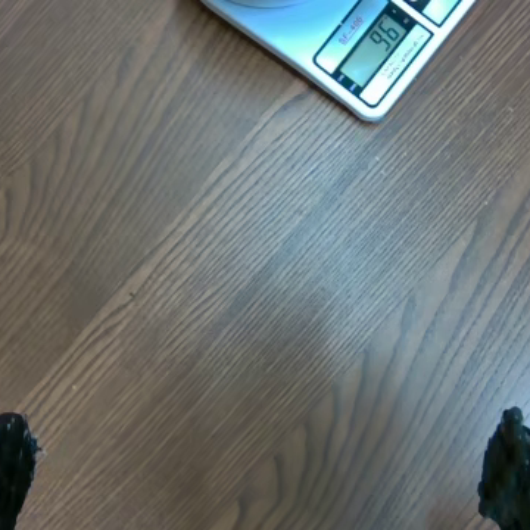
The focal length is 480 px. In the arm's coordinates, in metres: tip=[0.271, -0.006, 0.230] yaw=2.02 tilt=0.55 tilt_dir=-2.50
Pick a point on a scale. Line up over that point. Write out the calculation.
Scale: at (359, 44)
Going straight down, the gripper lands at: (302, 345)
Gap right in the image ≈ 0.039 m
Gap up in the image ≈ 0.208 m
Image right, in the arm's axes = (cos(yaw), sin(yaw)) = (cos(2.02), sin(2.02)) = (-0.434, 0.901)
Image up, in the arm's axes = (-sin(yaw), cos(yaw)) = (-0.901, -0.434)
Move = gap right * image right + gap up * image up = 0.039 * (-0.434, 0.901) + 0.208 * (-0.901, -0.434) = (-0.204, -0.055) m
Goal = tip + move = (0.271, -0.006) + (-0.204, -0.055) = (0.067, -0.061) m
Distance to move = sqrt((-0.204)^2 + (-0.055)^2) = 0.211 m
Lined up before the move (within 0.02 m)? 0.211 >= 0.02, so no
